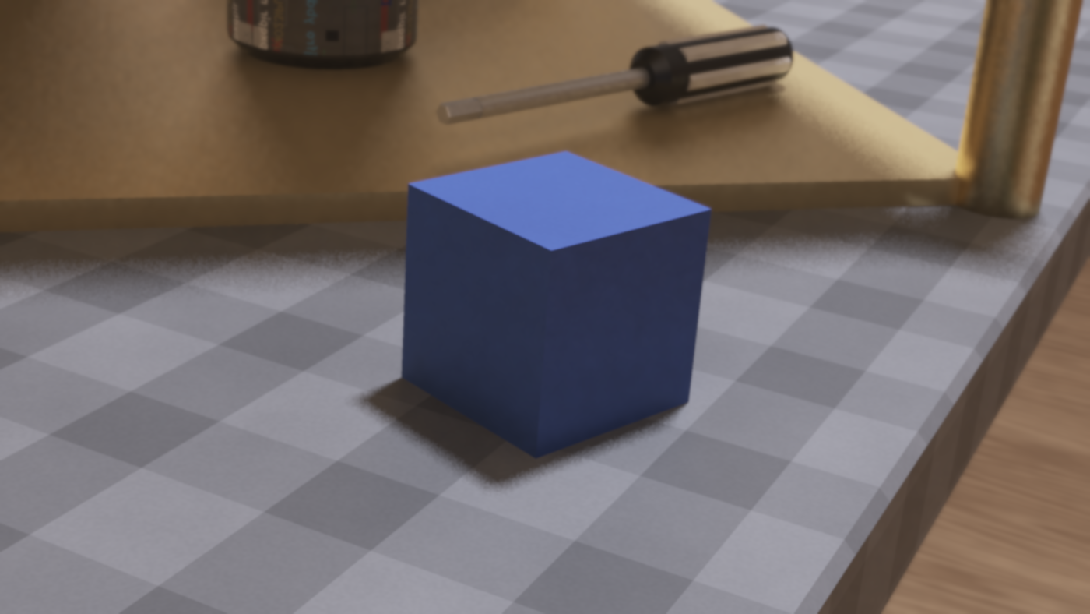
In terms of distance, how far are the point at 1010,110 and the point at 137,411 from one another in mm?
212

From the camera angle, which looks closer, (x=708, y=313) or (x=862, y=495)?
(x=862, y=495)

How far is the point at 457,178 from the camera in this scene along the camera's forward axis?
253 mm

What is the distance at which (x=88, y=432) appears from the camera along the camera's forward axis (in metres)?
0.237

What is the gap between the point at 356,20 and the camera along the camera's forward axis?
41.1 cm

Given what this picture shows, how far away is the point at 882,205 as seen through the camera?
14.32 inches

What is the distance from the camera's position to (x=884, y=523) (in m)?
0.239

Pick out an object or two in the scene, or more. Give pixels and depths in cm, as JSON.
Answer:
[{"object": "cube", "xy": [552, 298], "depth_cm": 22.9}]

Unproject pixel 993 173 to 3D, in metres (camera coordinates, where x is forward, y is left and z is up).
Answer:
(0.359, -0.105, 0.031)

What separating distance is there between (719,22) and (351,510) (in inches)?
12.70

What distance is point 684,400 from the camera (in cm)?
26.0

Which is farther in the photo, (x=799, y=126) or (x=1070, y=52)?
(x=799, y=126)

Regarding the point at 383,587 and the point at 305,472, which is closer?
the point at 383,587

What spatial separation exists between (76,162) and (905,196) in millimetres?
190

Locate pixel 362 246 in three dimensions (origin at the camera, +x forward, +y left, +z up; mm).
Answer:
(317, 38, 12)

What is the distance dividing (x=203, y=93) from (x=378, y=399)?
0.531ft

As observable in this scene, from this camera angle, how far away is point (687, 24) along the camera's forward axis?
1.642 feet

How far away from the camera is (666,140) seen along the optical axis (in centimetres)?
37.8
